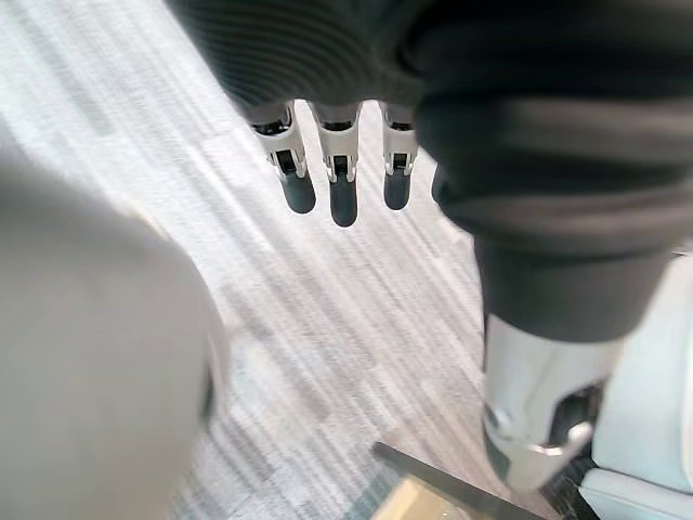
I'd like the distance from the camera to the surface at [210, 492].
~48.1 cm

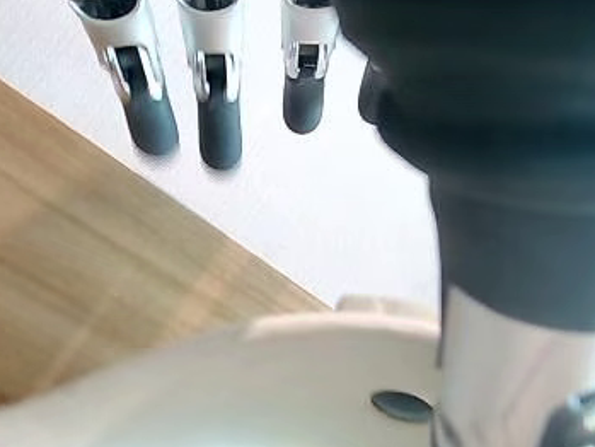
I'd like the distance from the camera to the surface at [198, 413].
~11.3 cm

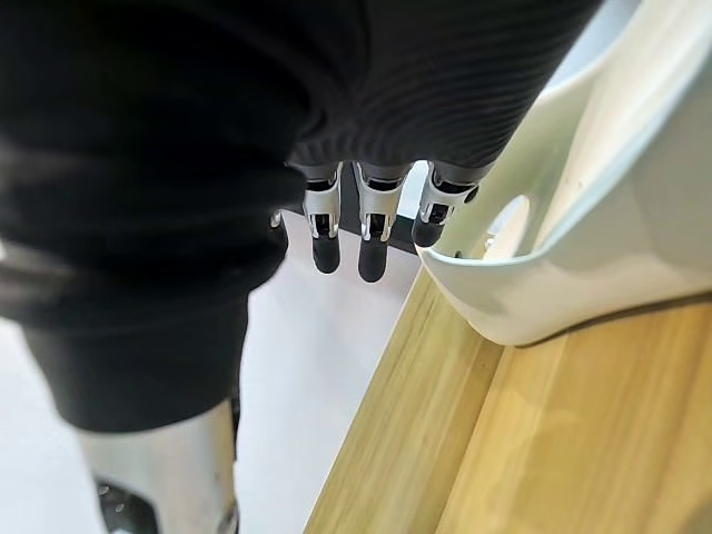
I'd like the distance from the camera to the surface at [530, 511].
~10.4 cm

